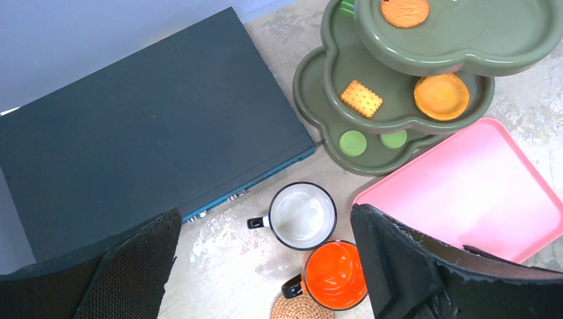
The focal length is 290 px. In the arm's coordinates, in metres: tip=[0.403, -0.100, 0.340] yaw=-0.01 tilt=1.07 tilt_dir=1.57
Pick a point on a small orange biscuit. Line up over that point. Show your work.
Small orange biscuit: pixel (405, 12)
Going straight down, the gripper lands at: (280, 223)
Gap right in the image: about 0.115 m
Gap up in the image: about 0.180 m
Image right, in the arm's axes = (cos(yaw), sin(yaw)) = (cos(-0.01), sin(-0.01)) = (1.000, -0.010)
Image up, in the arm's axes = (-sin(yaw), cos(yaw)) = (0.010, 1.000)
Move = gap right * image right + gap up * image up = 0.115 * (1.000, -0.010) + 0.180 * (0.010, 1.000) = (0.117, 0.179) m
Goal = tip + move = (0.403, -0.100) + (0.117, 0.179) = (0.520, 0.079) m
Distance to move = sqrt(0.117^2 + 0.179^2) = 0.214 m
Lined up before the move (within 0.02 m)? 0.214 >= 0.02, so no
